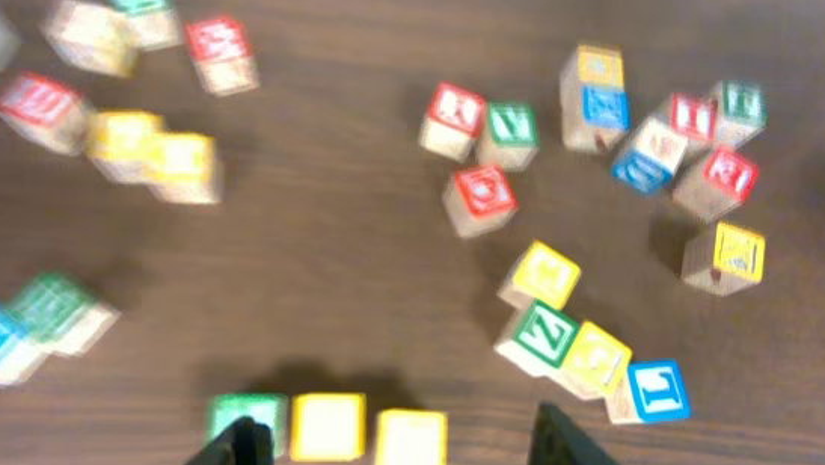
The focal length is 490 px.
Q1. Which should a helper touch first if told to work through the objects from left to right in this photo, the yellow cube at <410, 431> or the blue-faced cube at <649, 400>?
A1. the yellow cube

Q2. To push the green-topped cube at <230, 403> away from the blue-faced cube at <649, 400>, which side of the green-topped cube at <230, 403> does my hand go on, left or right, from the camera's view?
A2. right

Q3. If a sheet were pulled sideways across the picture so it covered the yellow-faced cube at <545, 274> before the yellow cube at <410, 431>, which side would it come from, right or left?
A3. right

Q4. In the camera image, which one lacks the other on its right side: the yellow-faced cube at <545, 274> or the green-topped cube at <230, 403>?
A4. the yellow-faced cube

